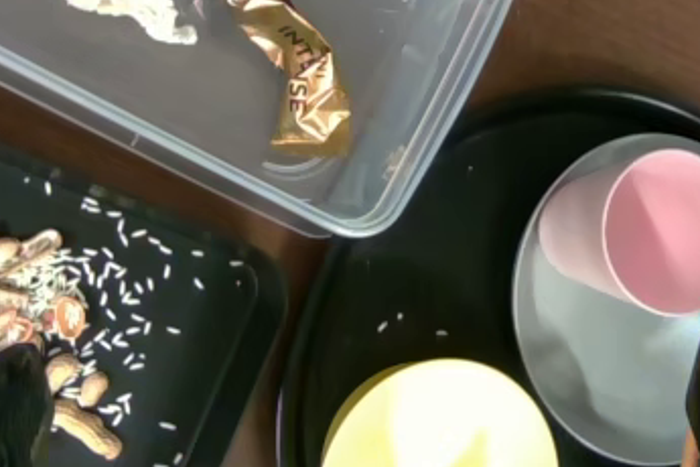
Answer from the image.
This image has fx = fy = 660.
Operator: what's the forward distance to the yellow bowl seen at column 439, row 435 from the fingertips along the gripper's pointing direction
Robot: 176 millimetres
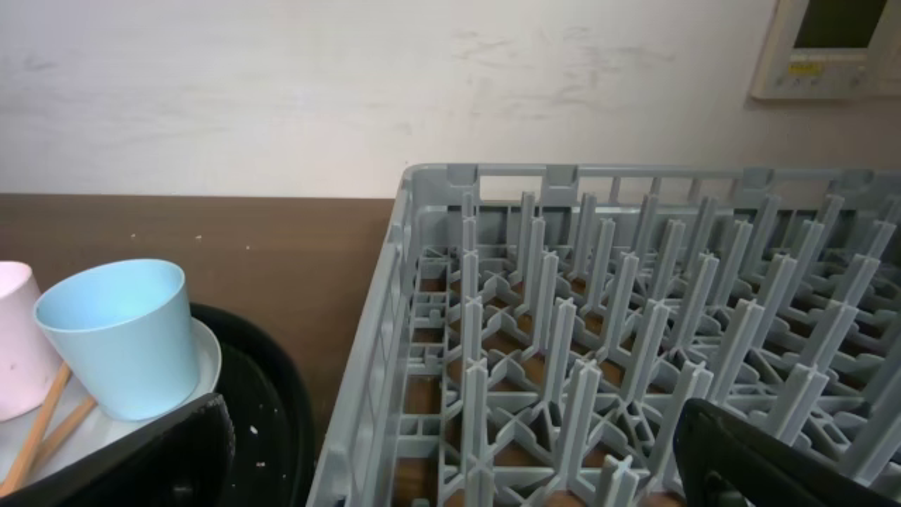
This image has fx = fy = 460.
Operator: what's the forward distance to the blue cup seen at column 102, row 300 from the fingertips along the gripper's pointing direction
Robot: 181 millimetres
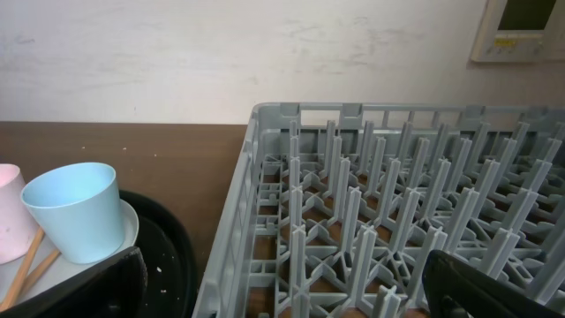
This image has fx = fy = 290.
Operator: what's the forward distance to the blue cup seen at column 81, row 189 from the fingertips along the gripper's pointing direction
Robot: 189 millimetres
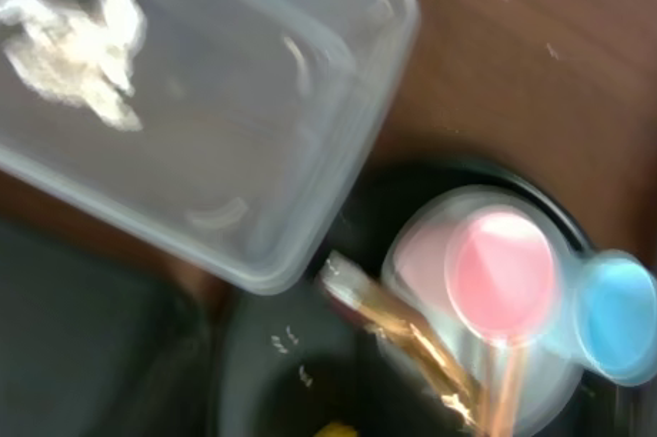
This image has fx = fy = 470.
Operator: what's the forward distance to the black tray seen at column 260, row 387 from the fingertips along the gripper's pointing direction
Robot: 151 millimetres
